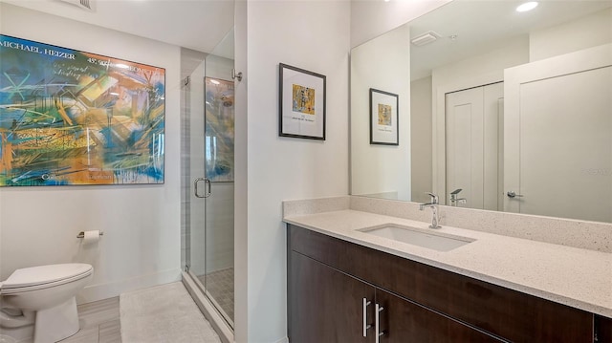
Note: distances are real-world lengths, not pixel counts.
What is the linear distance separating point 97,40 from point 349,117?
2358mm

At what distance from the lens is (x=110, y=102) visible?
7.82 ft

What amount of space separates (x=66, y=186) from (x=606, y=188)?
343cm

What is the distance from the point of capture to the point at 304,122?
5.75 feet

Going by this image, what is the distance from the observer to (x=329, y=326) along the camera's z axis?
1.36 metres

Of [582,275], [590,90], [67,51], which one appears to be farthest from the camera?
[67,51]

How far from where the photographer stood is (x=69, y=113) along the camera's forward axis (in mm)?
2201

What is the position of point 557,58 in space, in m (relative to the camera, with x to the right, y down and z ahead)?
(1.10, -0.49, 1.14)

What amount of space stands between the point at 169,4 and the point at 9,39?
4.13 ft

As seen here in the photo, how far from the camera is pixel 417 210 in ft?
5.32

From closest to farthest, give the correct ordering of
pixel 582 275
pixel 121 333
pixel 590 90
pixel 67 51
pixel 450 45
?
pixel 582 275, pixel 590 90, pixel 450 45, pixel 121 333, pixel 67 51

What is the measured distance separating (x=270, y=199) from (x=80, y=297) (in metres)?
2.09

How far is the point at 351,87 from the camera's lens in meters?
2.02

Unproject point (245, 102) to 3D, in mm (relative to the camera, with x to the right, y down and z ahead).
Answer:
(-363, -411, 1557)

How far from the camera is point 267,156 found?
5.24 ft

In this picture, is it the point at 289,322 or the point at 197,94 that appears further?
the point at 197,94

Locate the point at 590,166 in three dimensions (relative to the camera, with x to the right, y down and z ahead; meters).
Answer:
(1.15, -0.02, 1.06)

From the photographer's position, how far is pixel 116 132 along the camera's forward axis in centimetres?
241

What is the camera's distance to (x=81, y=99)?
225 centimetres

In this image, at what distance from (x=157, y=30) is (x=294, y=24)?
58.7 inches

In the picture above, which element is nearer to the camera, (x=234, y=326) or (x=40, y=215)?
(x=234, y=326)

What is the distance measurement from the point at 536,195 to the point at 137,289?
317 cm

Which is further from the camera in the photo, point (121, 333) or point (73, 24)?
point (73, 24)
